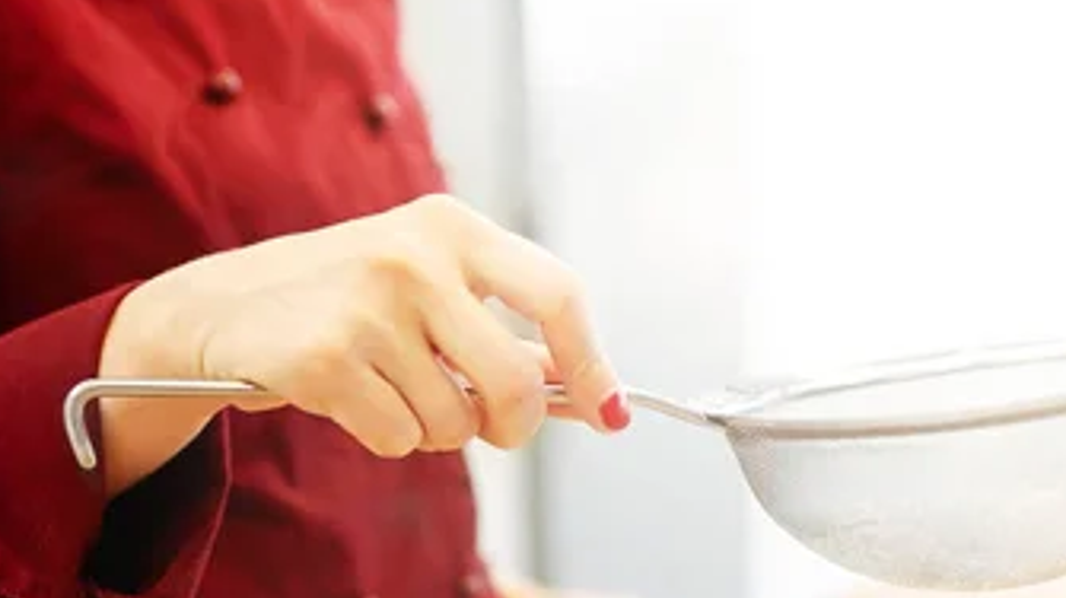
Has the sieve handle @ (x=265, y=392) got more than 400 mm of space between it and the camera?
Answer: Yes
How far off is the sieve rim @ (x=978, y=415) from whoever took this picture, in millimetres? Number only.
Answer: 854
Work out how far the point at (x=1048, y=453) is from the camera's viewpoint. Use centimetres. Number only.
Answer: 86.3
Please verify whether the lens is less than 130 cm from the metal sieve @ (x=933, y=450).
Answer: Yes
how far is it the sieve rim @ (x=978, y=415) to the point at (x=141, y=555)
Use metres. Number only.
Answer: 0.241
